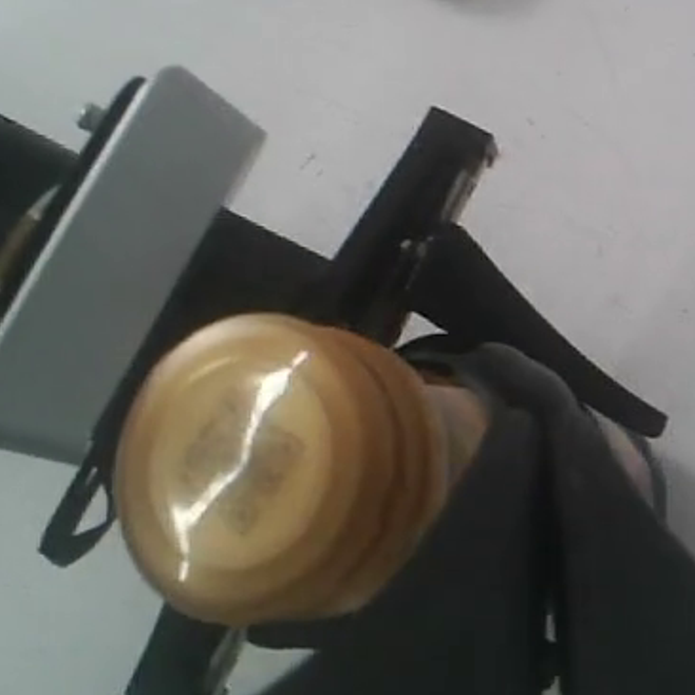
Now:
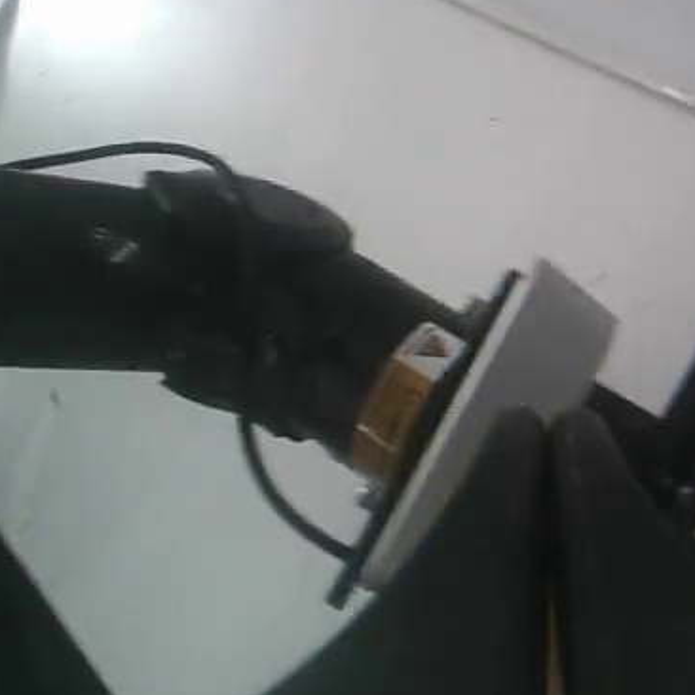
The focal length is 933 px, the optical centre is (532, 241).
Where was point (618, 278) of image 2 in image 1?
[336, 154]
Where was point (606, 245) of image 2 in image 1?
[324, 122]
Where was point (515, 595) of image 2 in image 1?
on the gripper
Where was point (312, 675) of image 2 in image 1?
on the gripper
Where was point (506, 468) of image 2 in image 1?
on the gripper
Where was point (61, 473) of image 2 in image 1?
out of view
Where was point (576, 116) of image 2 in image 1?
out of view
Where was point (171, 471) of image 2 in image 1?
out of view
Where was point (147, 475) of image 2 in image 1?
out of view
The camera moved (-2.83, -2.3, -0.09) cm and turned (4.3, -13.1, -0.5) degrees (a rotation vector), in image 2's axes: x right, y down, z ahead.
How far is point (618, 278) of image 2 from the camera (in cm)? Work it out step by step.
In image 1: (336, 154)
Lens distortion: small
Without the rotation = (336, 154) rotated by (-4.3, 13.1, 0.5) degrees = (553, 225)
Shift in x = 553 − 618 = -65 px
Pixels from centre = 553 − 532 = 21 px
Depth = (focal length × move right − pixels from centre × move ahead) / shift = (933 × (-2.83) − 21 × (-0.09)) / (-65) = (-2640.39 − (-1.89)) / (-65) = -2638.5 / (-65) = 40.6 cm
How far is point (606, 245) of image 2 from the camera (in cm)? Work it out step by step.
In image 1: (324, 122)
Lens distortion: small
Without the rotation = (324, 122) rotated by (-4.3, 13.1, 0.5) degrees = (542, 194)
Shift in x = 542 − 606 = -64 px
Pixels from centre = 542 − 532 = 10 px
Depth = (focal length × move right − pixels from centre × move ahead) / shift = (933 × (-2.83) − 10 × (-0.09)) / (-64) = (-2640.39 − (-0.9)) / (-64) = -2639.49 / (-64) = 41.2 cm
